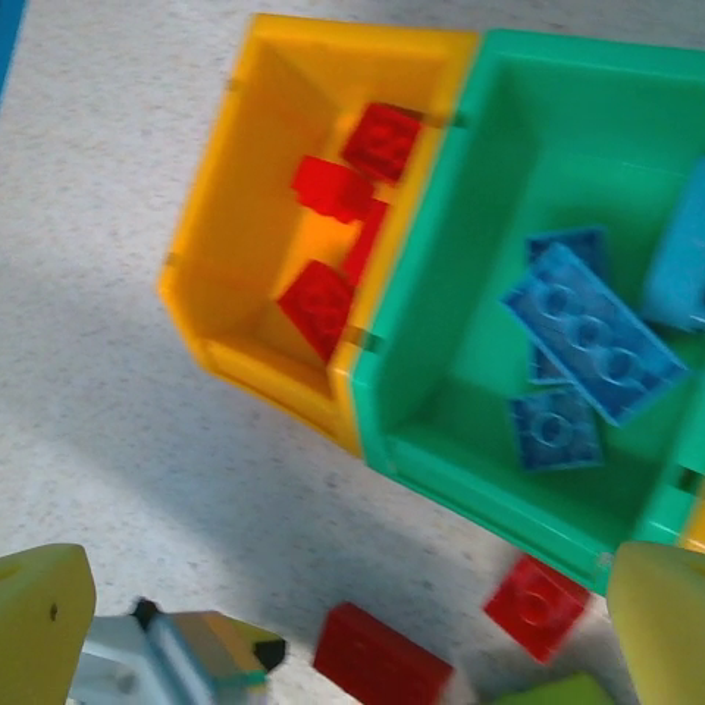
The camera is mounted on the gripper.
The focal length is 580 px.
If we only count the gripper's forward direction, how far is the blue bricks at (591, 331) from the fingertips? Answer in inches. Around 5.0 inches.
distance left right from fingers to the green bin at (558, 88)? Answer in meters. Right by 0.078 meters.
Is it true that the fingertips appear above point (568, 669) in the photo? Yes.
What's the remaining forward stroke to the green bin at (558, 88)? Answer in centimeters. Around 16.5 centimeters.
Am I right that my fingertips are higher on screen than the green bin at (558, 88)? No.
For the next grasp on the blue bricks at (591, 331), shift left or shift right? Right.
